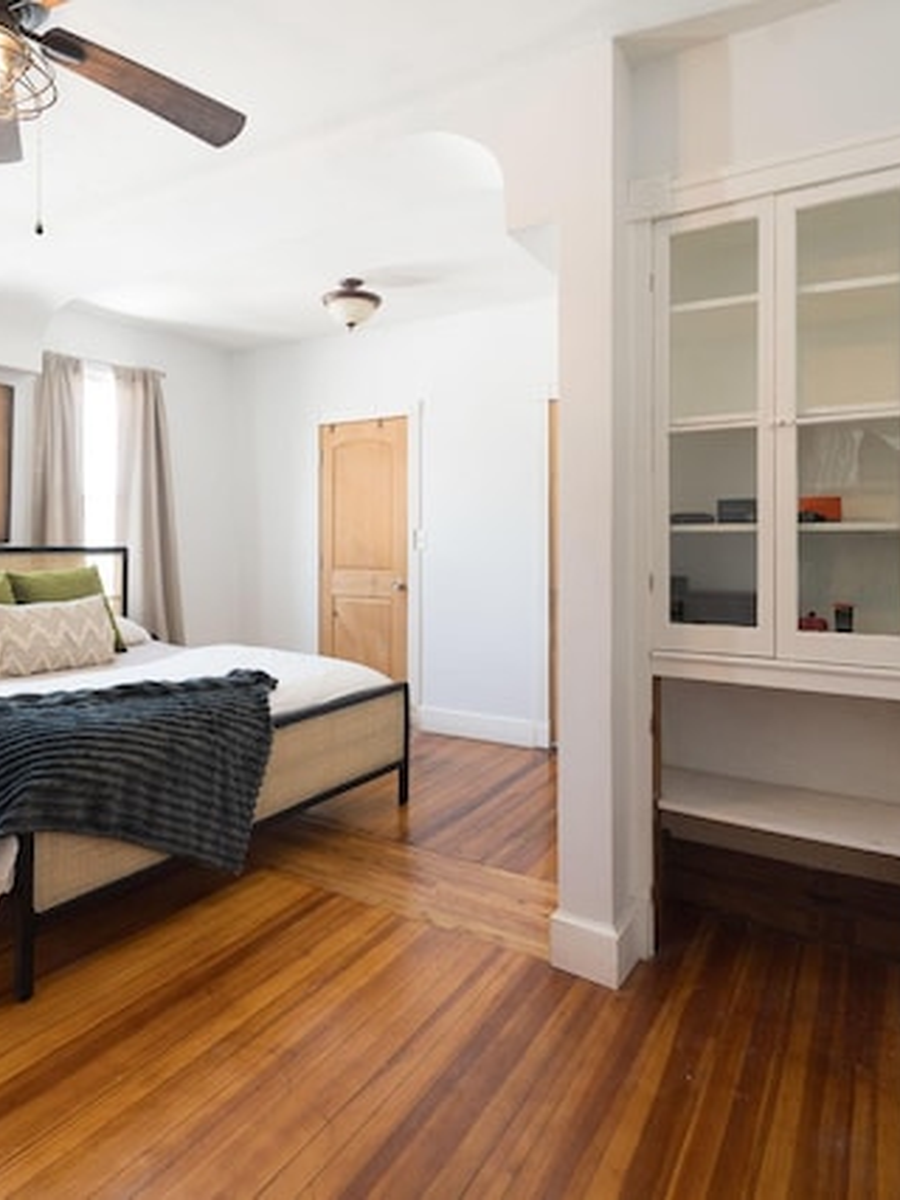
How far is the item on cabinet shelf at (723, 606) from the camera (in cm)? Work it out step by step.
Endpoints: (682, 607), (757, 609)
Real size ~ 21.2 cm
Size in the image = sqrt((757 - 682)**2 + (609 - 607)**2) = 75 px
Focal length ~ 780 px
Depth = focal length * real size / size in the image = 780 * 21.2 / 75 = 220.5 cm
